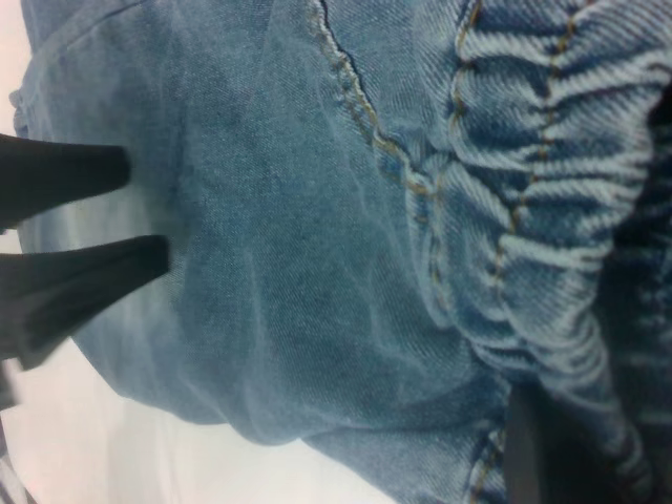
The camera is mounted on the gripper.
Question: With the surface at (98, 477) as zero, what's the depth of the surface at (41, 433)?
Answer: 5.3 in.

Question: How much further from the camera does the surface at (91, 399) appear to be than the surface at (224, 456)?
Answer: 6.6 in.

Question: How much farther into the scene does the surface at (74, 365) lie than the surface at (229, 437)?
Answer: 7.9 in.

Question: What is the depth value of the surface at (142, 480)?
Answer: 18.3 in.

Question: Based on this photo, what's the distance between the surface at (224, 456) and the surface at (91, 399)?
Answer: 8.5 in.

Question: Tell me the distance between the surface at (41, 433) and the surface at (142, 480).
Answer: 11.1 in.

